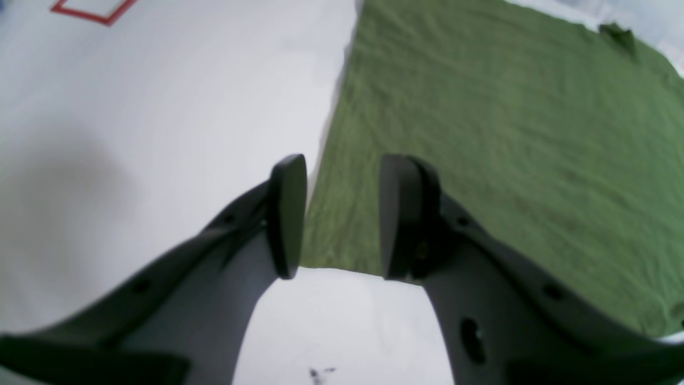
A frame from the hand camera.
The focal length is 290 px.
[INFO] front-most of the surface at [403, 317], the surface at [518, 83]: the surface at [403, 317]
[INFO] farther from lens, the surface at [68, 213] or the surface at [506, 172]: the surface at [506, 172]
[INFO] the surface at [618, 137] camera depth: 0.370 m
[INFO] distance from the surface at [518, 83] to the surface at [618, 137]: 0.146 m
